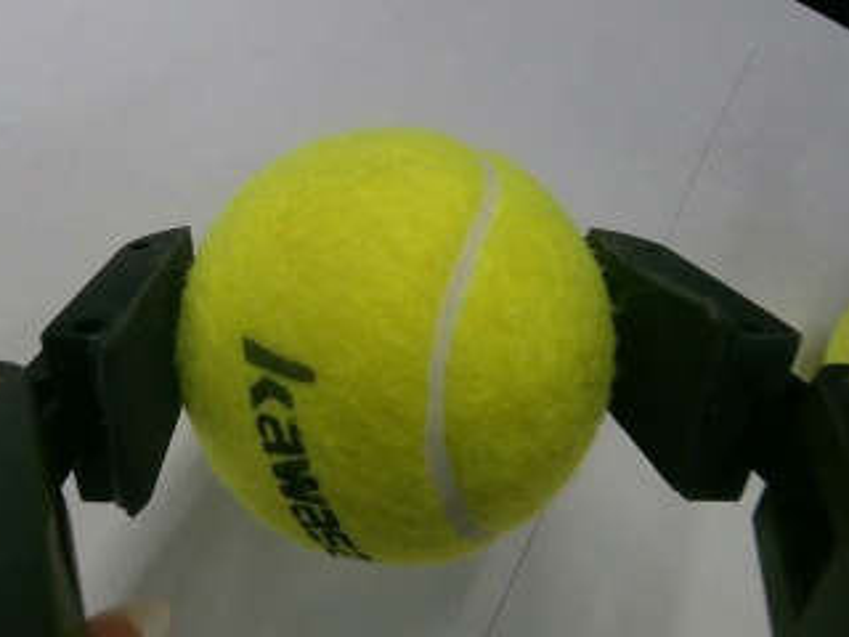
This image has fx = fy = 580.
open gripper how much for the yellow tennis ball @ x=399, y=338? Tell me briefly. The yellow tennis ball @ x=399, y=338: about 6.4 cm.
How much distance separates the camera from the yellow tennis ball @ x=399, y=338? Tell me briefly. 6.8 cm or so.
